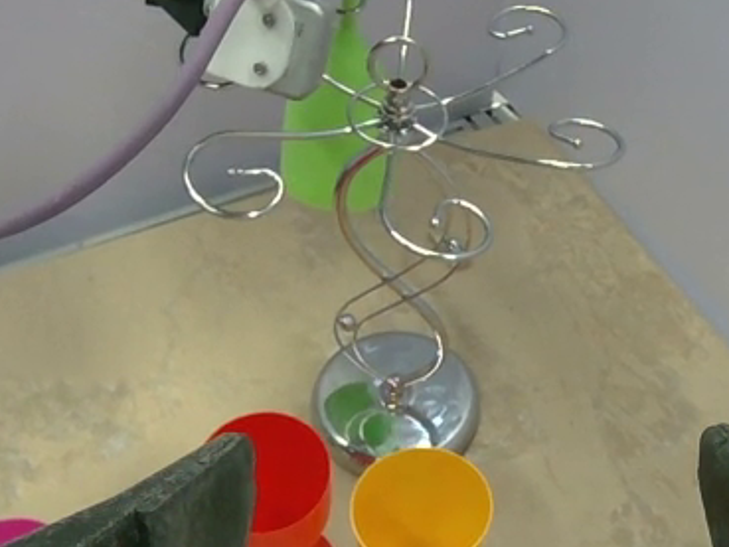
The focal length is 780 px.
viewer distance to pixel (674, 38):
698 mm
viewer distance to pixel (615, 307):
760 mm
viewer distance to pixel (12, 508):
645 mm
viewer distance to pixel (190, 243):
830 mm
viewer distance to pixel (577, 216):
844 mm
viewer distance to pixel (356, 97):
458 mm
